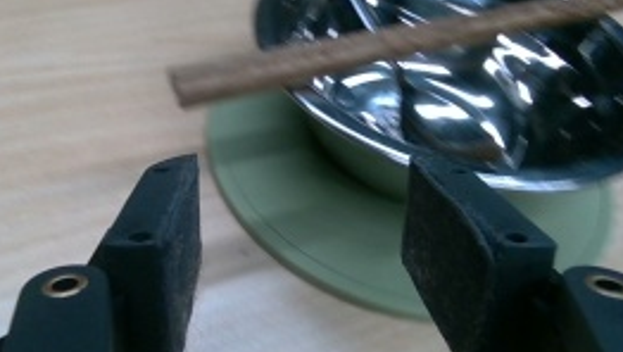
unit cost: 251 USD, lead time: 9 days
Q1. Find the distance between point x=10, y=141 and the camera. (Unit: inches) Tell me briefly.
A1. Depth: 7.1 inches.

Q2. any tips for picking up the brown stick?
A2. Grip it gently across its narrow width and lift straight up so it doesn't knock the rim under it.

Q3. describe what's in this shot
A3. A shiny metal bowl sits on a round green mat on a light wood-look surface, with a brown stick across the bowl and two dark gripper fingers in front.

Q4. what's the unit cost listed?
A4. The unit cost is 251 USD.

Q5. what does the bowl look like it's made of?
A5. shiny metal, probably stainless steel

Q6. How far is the bowl at x=462, y=63 from where the picture was taken (inches)? Tell me briefly.
A6. It's roughly 8.6 inches from the lens.

Q7. Let me know whether point x=590, y=148 is farther from the camera than 10 inches.
A7. no

